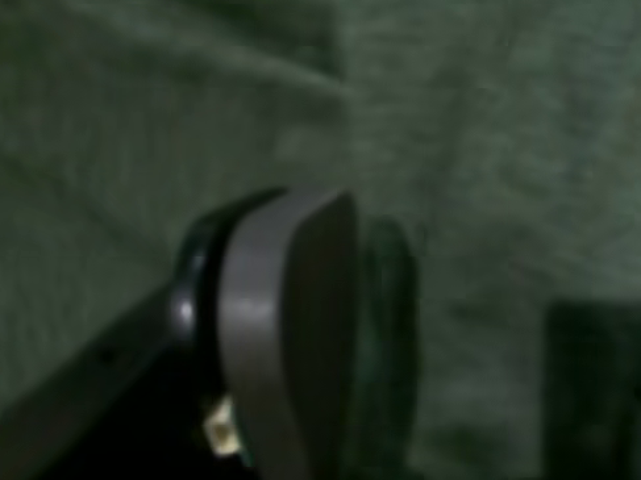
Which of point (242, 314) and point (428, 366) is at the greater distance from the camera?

point (428, 366)

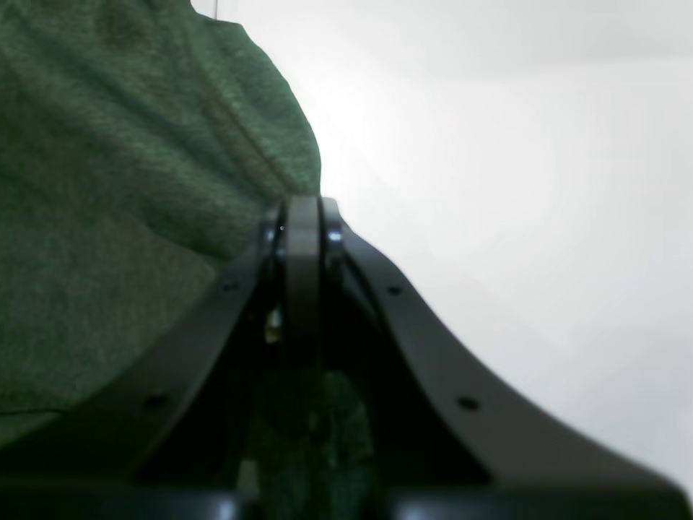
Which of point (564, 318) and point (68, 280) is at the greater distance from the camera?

point (564, 318)

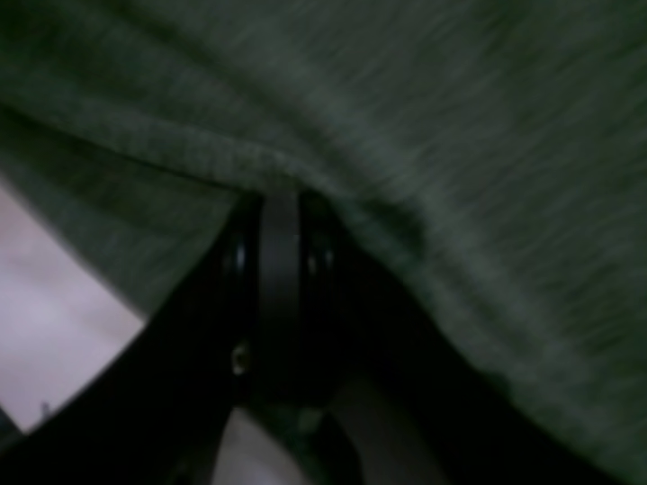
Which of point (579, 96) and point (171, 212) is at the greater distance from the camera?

point (171, 212)

